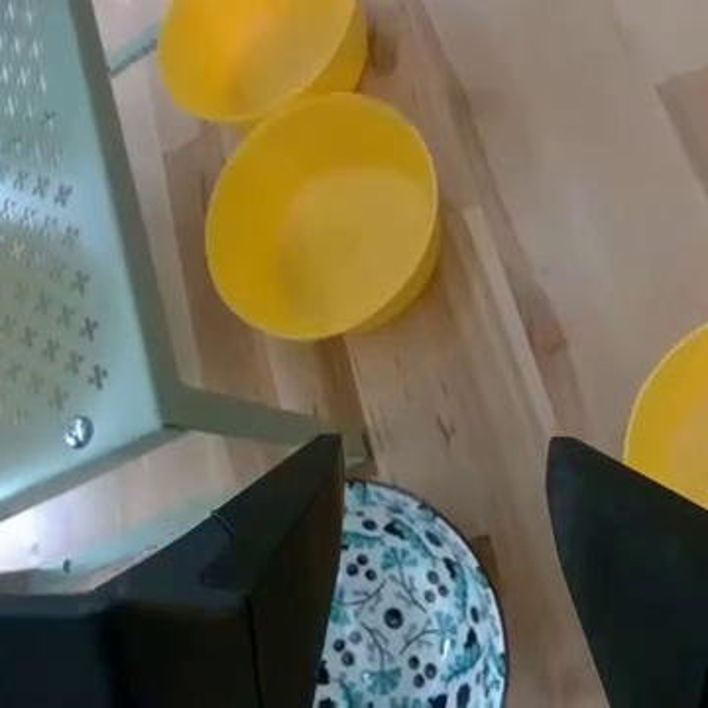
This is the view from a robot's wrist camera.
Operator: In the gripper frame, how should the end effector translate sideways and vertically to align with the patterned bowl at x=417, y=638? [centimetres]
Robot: Left: 0.2 centimetres / down: 15.7 centimetres.
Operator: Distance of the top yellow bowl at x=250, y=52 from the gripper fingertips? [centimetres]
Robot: 36.1 centimetres.
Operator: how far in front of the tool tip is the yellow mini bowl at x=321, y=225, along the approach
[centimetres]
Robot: 25.0 centimetres.
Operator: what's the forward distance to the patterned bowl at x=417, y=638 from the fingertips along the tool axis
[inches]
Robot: 5.0 inches.
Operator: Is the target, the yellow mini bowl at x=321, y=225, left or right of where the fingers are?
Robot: Left.
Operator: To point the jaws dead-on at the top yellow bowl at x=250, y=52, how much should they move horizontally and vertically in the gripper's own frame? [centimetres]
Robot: Left: 10.2 centimetres / up: 10.0 centimetres.
